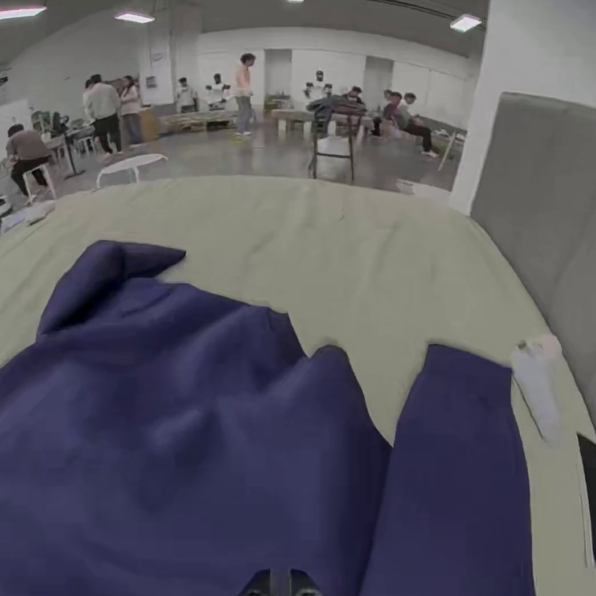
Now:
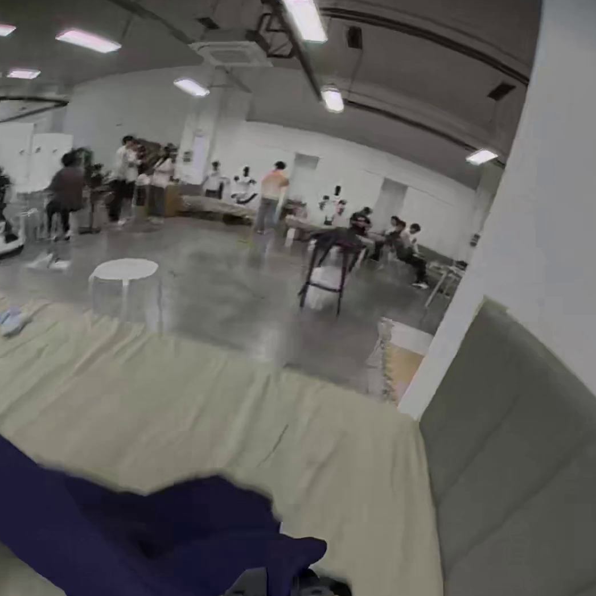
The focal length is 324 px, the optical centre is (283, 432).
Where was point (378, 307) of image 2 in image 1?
[391, 177]
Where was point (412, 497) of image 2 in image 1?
[497, 271]
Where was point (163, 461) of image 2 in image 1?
[231, 247]
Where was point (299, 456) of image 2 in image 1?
[373, 235]
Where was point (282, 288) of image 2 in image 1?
[287, 170]
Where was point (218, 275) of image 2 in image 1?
[218, 172]
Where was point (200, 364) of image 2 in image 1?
[239, 191]
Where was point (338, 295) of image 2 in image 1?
[350, 162]
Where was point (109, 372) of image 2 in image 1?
[144, 213]
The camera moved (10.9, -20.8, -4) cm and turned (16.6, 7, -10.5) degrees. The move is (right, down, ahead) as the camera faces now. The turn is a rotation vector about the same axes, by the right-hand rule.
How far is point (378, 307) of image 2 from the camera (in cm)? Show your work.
Match in image 1: (391, 177)
Lens distortion: too large to triangulate
Depth ~ 355.8 cm
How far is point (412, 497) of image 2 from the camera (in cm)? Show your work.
Match in image 1: (497, 271)
Lens distortion: too large to triangulate
Depth ~ 61.1 cm
